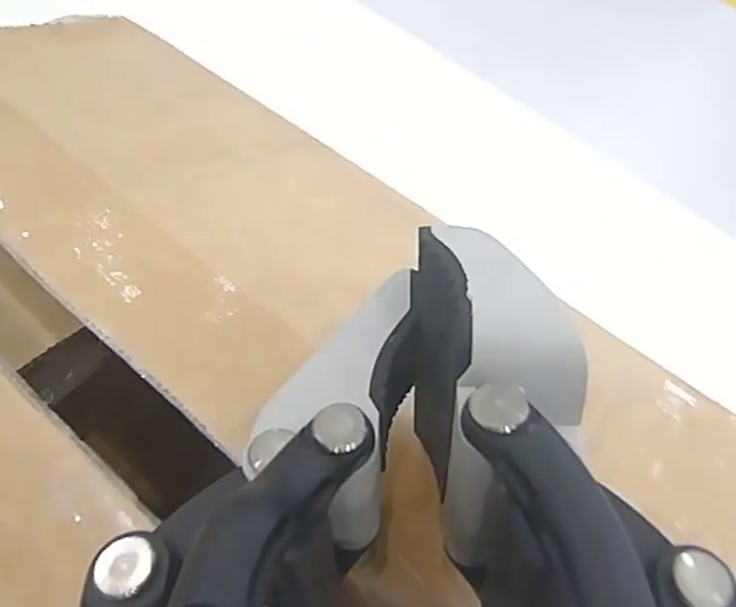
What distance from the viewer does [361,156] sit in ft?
1.471

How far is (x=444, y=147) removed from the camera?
455 mm

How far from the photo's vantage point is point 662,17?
1.638 m

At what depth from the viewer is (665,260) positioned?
405 millimetres

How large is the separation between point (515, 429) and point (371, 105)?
1.432ft

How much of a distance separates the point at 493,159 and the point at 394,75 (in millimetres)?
124

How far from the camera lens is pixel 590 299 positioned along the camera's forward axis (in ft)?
1.267

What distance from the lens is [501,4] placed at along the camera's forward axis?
1610 millimetres

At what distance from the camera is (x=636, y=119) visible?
1404mm

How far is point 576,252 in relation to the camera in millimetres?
406

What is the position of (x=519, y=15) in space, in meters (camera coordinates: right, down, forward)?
(0.418, -0.818, 1.586)

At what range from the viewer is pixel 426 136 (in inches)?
18.17

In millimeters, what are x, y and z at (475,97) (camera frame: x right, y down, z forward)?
(88, -175, 486)

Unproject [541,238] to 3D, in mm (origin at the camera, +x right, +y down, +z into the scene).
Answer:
(122, -45, 412)
